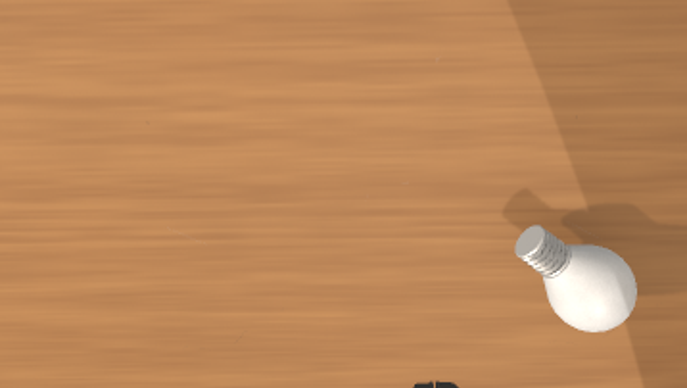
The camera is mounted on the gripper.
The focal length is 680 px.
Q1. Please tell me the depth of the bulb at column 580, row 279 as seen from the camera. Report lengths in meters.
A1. 0.289 m

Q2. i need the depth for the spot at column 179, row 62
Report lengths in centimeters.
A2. 27.6 cm

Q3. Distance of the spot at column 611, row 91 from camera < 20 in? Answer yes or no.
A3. yes

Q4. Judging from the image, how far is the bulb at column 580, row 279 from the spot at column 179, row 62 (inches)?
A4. 7.5 in

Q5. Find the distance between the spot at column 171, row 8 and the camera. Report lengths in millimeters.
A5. 265 mm

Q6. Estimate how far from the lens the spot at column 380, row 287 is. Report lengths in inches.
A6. 12.9 in

